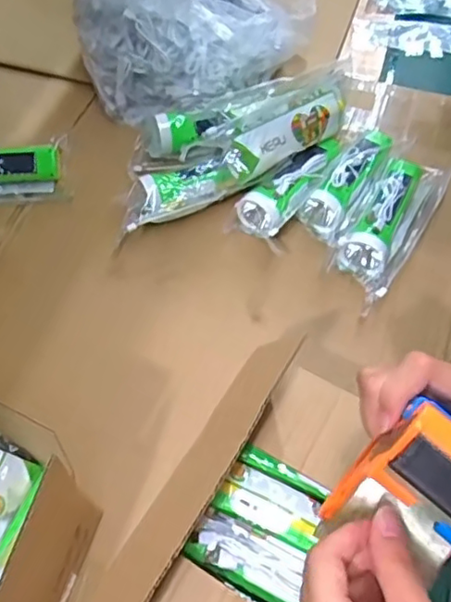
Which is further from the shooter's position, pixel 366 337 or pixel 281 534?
pixel 366 337

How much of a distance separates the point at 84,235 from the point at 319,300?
29.9 cm

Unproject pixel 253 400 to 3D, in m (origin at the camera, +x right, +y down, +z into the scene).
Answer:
(0.023, 0.083, 0.502)

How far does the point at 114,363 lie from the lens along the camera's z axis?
66.2 cm

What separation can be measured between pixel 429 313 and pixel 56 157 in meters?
0.516

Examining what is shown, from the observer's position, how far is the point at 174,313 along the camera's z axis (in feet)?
2.246

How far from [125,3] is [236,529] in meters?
0.688

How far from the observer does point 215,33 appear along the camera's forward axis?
79.0 centimetres

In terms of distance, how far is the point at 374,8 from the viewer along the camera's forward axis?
1.042m

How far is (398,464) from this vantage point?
26.4 cm

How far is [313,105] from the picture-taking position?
30.29 inches

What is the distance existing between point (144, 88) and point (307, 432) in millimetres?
569

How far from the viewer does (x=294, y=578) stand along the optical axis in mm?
448

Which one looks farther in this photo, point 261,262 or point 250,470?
point 261,262

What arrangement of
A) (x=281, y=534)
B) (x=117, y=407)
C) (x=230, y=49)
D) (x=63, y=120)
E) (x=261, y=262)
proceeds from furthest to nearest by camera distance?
(x=63, y=120)
(x=230, y=49)
(x=261, y=262)
(x=117, y=407)
(x=281, y=534)

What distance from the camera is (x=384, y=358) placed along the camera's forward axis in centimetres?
66.2

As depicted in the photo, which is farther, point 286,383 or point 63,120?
point 63,120

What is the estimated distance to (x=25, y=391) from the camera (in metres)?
0.635

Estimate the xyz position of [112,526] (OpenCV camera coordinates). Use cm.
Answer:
(-10.5, 20.9, 55.7)

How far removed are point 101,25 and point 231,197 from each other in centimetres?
33.2

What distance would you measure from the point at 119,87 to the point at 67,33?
181mm

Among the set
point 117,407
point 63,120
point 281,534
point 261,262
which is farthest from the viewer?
point 63,120

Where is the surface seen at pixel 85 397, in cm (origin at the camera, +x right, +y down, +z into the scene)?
(-15.0, 10.3, 63.7)
